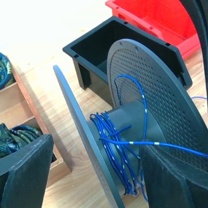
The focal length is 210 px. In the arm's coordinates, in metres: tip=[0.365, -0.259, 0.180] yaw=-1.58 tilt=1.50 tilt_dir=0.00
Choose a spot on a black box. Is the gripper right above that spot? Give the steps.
Black box: pixel (97, 46)
Going straight down, the gripper lands at: (101, 157)
Gap right in the picture ≈ -0.021 m
Gap up in the picture ≈ 0.253 m
Picture right, in the arm's axes = (cos(yaw), sin(yaw)) = (cos(-1.58), sin(-1.58)) = (-0.009, -1.000)
Picture up, in the arm's axes = (-sin(yaw), cos(yaw)) = (1.000, -0.009)
Move = gap right × picture right + gap up × picture up = -0.021 × (-0.009, -1.000) + 0.253 × (1.000, -0.009) = (0.253, 0.019) m
Target = tip + move = (0.365, -0.259) + (0.253, 0.019) = (0.618, -0.240) m
Length of the move = √(0.253² + 0.019²) = 0.254 m
Lined up (within 0.02 m)? 0.254 ≥ 0.02, so no
